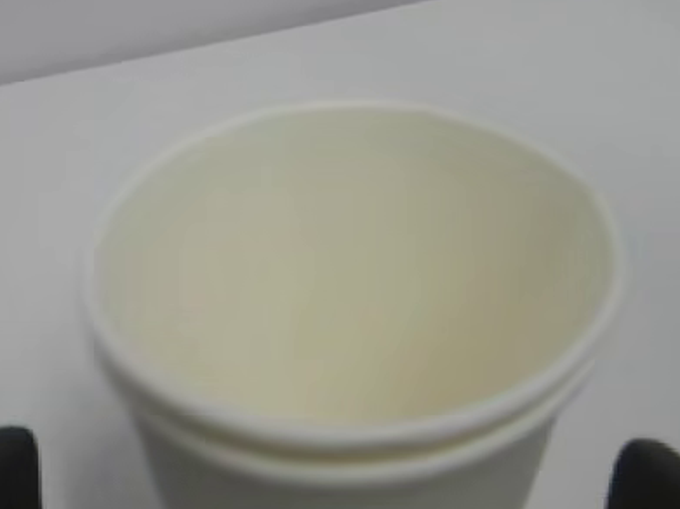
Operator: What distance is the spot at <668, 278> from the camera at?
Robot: I'd estimate 9.6 inches.
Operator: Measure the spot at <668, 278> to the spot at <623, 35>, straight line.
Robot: Roughly 6.8 inches.
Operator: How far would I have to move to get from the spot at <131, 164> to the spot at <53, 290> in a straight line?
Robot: Roughly 2.7 inches in a straight line.
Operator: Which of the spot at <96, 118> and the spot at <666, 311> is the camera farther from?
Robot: Farther: the spot at <96, 118>
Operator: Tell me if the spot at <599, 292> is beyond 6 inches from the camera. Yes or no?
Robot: yes
